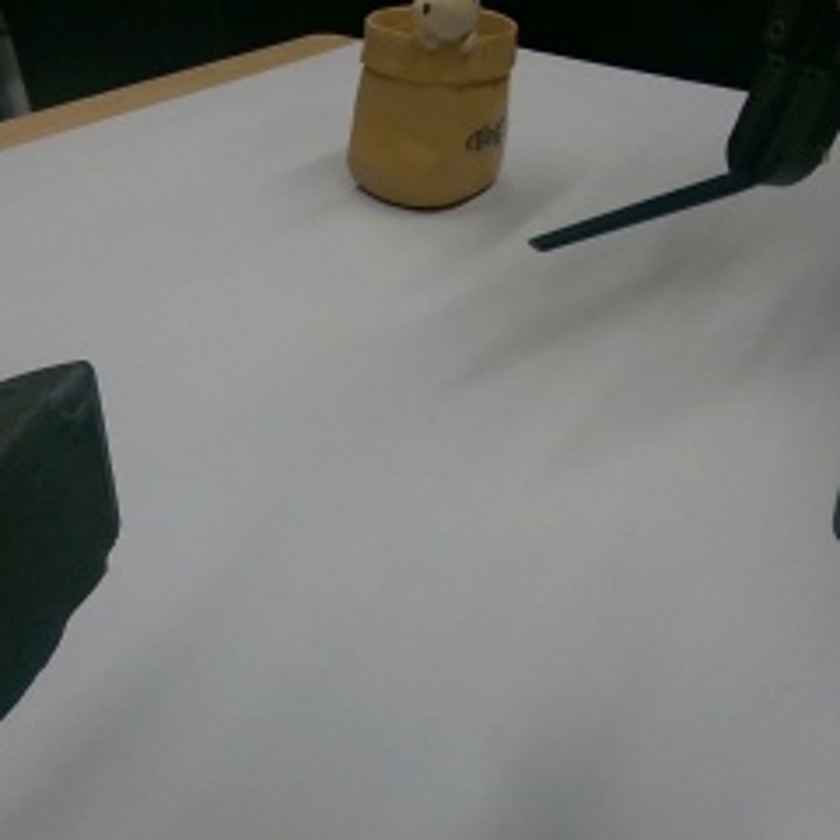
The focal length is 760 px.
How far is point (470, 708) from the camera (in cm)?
17.1
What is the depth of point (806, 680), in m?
0.180
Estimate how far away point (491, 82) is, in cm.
35.0
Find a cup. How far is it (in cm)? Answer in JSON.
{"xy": [432, 110], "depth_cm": 34.5}
